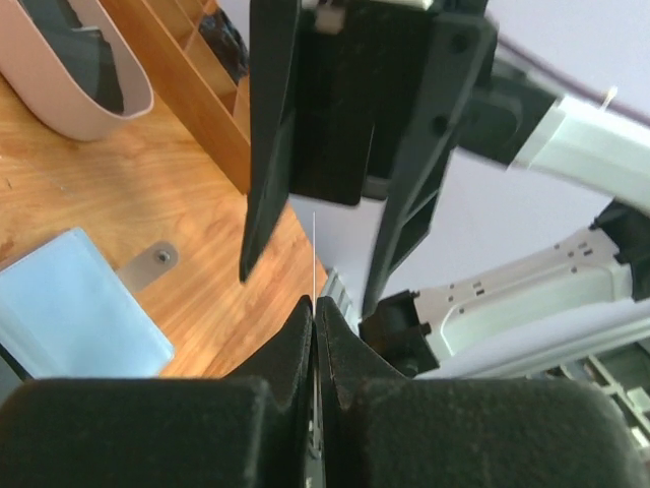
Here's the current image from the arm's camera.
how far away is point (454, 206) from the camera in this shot 73.9 centimetres.
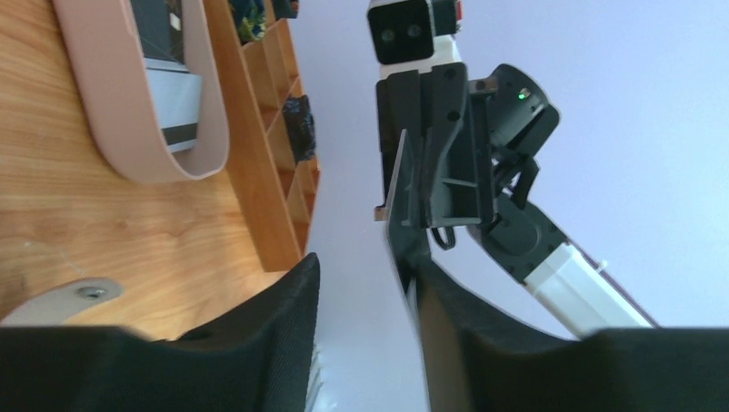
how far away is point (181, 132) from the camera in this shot 28.3 centimetres.
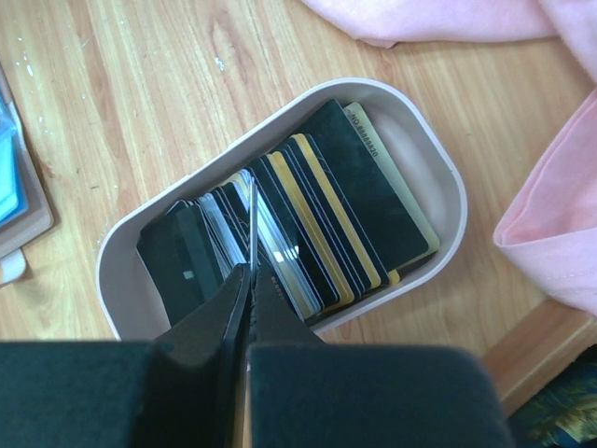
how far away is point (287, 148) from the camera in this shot 20.6 centimetres.
